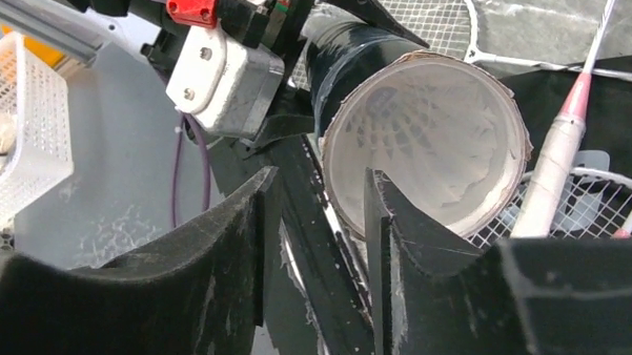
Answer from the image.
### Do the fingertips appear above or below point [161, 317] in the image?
Above

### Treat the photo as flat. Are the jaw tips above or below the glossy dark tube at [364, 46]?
Below

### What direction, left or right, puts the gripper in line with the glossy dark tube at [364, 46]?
Right

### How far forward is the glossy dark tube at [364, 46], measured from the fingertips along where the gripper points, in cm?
9 centimetres

